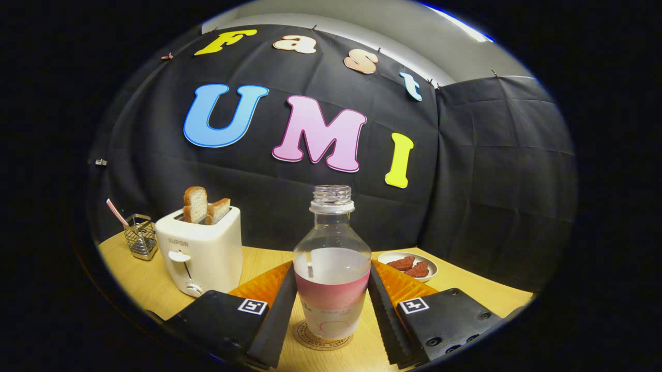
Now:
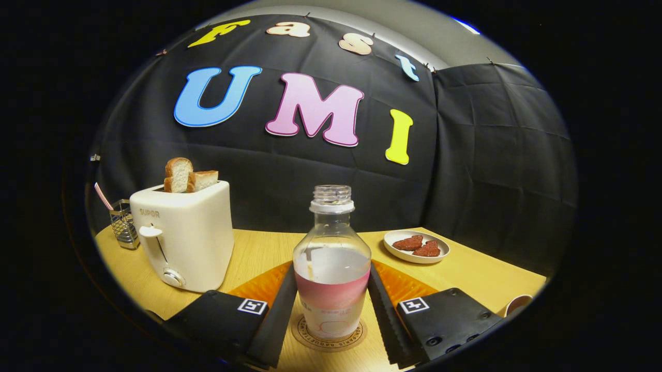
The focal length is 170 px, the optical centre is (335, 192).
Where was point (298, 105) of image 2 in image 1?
[303, 131]
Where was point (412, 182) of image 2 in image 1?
[410, 205]
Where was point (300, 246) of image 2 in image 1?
moved
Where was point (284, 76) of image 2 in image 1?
[290, 99]
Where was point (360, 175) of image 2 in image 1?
[360, 199]
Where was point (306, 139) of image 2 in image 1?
[310, 165]
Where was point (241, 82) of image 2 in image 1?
[249, 104]
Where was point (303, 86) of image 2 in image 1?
[308, 110]
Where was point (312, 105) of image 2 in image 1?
[316, 130]
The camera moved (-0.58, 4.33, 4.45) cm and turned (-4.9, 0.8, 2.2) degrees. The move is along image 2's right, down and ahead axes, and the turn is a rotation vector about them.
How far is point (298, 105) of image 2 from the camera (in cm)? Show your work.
Match in image 1: (303, 131)
Lens distortion: too large to triangulate
Estimated depth: about 48.7 cm
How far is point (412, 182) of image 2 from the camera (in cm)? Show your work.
Match in image 1: (410, 205)
Lens distortion: small
Corrected for the turn = (410, 205) rotated by (4.9, -0.8, -2.2) degrees = (407, 188)
Shift in y = 188 - 182 = 6 px, too small to triangulate
Estimated depth: about 81.6 cm
